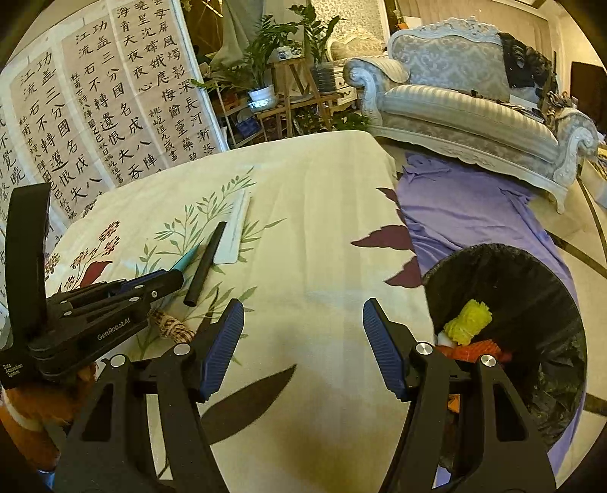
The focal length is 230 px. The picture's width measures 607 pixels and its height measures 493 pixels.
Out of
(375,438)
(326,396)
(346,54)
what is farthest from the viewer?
(346,54)

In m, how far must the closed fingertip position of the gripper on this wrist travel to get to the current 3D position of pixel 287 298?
0.036

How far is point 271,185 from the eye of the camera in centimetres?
27.5

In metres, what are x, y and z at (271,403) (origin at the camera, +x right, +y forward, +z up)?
(-0.019, 0.113, -0.093)

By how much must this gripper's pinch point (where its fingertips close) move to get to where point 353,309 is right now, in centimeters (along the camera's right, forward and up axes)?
(3.0, 1.6, -0.5)

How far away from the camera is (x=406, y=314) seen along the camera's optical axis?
0.440ft

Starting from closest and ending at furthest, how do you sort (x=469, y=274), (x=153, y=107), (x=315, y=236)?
(x=315, y=236) < (x=469, y=274) < (x=153, y=107)

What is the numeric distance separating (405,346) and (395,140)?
75.15 inches

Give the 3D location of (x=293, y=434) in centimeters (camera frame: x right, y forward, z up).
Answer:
(-0.6, 9.8, -10.5)

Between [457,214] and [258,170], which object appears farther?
[457,214]

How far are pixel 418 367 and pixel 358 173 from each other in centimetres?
22.7

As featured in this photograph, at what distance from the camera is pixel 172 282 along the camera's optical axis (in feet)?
0.553

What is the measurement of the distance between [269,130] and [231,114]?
1.088 ft

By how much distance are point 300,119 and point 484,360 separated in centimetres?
154.6

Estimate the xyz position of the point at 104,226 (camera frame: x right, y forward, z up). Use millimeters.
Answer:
(-394, 334, 35)

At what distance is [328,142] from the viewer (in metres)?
0.335

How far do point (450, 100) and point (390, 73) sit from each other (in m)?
0.527

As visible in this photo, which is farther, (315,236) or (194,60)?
(194,60)

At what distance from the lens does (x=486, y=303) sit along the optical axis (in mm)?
258

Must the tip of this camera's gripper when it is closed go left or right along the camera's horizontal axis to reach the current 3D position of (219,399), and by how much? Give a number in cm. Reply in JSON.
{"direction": "left", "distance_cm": 5.5}

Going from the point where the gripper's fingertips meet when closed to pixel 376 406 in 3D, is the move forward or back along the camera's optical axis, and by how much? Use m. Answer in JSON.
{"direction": "back", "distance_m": 0.028}

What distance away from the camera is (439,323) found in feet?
0.951

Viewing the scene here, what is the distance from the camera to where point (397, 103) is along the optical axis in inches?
50.03

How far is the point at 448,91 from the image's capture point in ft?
3.432

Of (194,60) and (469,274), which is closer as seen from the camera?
(469,274)

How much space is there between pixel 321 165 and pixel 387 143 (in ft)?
5.359

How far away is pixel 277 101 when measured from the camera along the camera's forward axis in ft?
3.950
